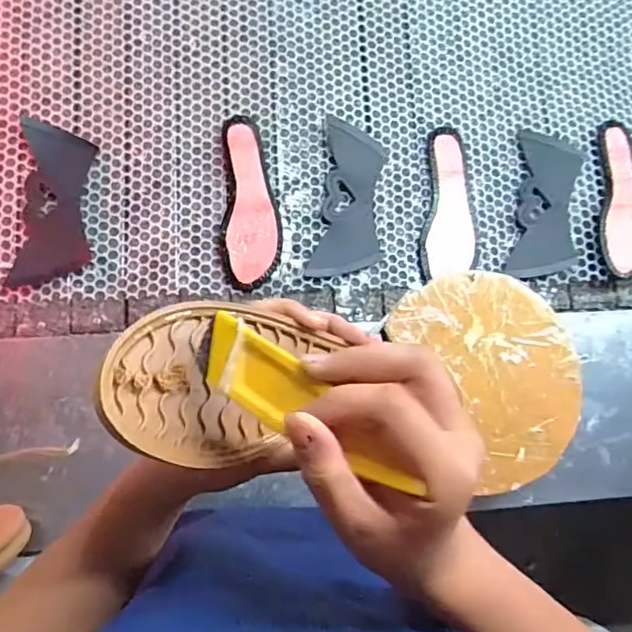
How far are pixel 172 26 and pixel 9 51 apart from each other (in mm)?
214

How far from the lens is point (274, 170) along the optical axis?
699 mm

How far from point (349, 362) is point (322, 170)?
52.8 cm

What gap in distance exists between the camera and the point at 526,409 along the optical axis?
589 millimetres

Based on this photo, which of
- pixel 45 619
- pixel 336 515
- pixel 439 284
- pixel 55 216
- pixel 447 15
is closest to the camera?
pixel 336 515

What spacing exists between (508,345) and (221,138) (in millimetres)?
450

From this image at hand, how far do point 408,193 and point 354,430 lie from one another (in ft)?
1.85

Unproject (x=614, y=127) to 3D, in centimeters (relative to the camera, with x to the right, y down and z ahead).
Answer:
(43.3, -27.4, 75.6)

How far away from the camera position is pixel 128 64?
700 millimetres

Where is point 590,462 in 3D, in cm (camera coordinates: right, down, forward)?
(35.2, 18.8, 66.9)

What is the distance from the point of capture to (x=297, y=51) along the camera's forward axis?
0.72 metres

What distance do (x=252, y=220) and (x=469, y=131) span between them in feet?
1.11

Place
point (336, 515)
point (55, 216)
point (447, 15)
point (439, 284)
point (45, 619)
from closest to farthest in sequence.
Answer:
point (336, 515)
point (45, 619)
point (439, 284)
point (55, 216)
point (447, 15)

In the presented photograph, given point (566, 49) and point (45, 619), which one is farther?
point (566, 49)

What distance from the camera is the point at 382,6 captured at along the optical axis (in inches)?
29.73

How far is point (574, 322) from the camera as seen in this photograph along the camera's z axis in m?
0.70

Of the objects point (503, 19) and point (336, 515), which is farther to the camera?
point (503, 19)

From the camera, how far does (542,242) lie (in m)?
0.72

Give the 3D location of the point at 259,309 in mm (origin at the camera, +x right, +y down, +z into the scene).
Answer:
(-33, -4, 303)

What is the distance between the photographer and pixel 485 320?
0.59m

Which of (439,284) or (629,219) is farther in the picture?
(629,219)

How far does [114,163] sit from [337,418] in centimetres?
59.3

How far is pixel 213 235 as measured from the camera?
67.5 cm
